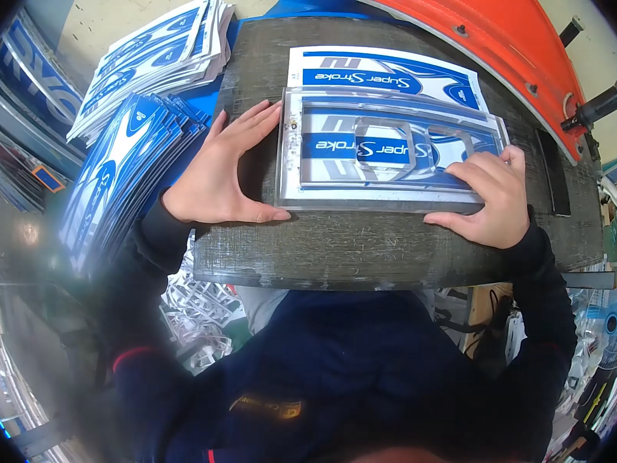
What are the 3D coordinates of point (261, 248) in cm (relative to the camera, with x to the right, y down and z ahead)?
(-5.0, 1.8, 25.1)

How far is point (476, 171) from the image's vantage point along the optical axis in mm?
187

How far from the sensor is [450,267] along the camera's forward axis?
24.2 cm

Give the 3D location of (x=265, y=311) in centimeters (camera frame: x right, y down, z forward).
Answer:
(-10.5, 19.5, 54.8)

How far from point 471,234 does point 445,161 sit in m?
0.101

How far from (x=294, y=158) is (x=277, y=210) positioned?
64mm

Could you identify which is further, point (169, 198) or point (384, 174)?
point (384, 174)

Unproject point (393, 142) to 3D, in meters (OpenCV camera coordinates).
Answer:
(0.102, -0.106, 0.258)

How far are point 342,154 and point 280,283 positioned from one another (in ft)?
0.510

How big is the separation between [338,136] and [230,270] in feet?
0.631

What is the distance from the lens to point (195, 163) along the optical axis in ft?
0.706

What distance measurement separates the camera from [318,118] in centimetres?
25.3

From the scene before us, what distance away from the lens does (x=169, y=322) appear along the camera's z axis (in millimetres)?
1310

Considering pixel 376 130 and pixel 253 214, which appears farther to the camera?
pixel 376 130

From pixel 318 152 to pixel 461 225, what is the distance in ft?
0.578

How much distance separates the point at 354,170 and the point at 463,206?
13.5 centimetres

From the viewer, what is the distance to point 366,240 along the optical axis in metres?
0.249

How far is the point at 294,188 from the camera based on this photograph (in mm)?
246

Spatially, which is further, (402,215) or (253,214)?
(402,215)

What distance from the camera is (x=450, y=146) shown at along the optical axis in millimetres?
254

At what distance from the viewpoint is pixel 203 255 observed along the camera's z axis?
250mm
